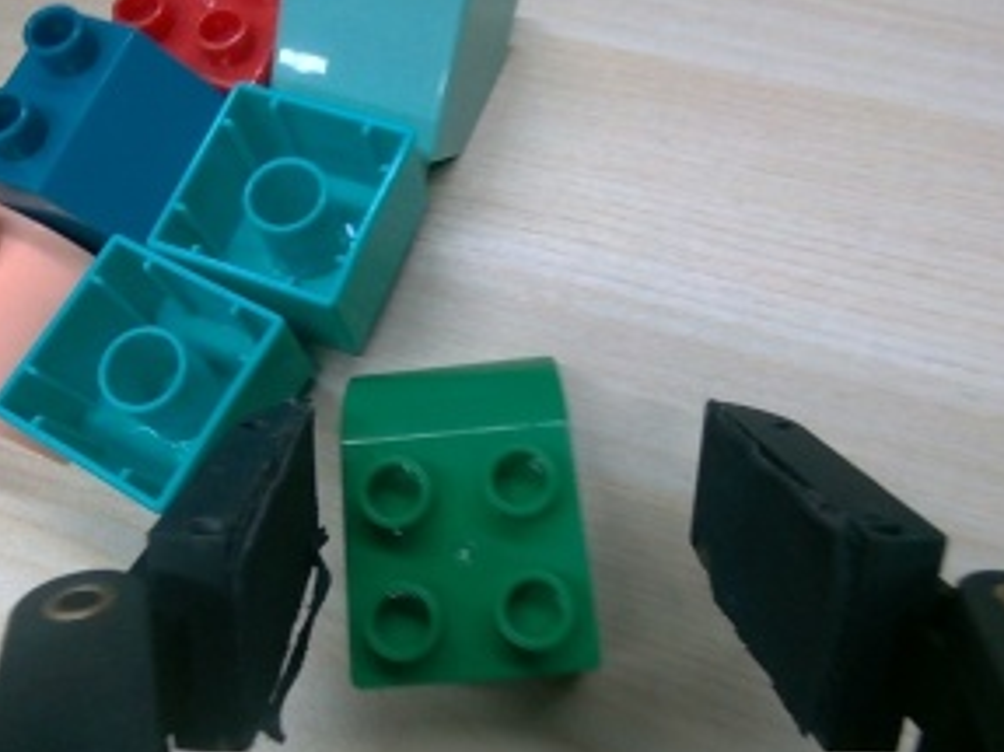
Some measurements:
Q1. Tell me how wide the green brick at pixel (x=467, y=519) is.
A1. 3.2 centimetres or so.

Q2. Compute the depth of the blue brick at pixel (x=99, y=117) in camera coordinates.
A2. Depth: 11.6 centimetres.

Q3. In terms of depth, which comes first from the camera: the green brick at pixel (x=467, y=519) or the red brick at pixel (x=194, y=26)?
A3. Pretty sure it's the green brick.

